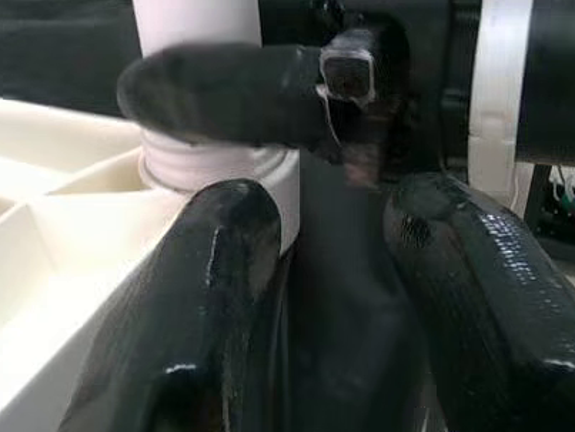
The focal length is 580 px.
Question: How far away from the viewer does the point at (414, 237) sit? No need to be exact.
Answer: 86 millimeters

Question: distance camera the point at (385, 414)
No need to be exact.
Answer: 156 millimeters

Question: What is the depth value of the point at (387, 47)? No need to be exact.
Answer: 114 millimeters

Question: From where this photo was taken, how far away is the point at (377, 131)? No need to be exact.
Answer: 118 millimeters

Question: Is the point at (438, 39) more distant from the camera than 48 millimeters? Reply YES or NO.
Answer: YES

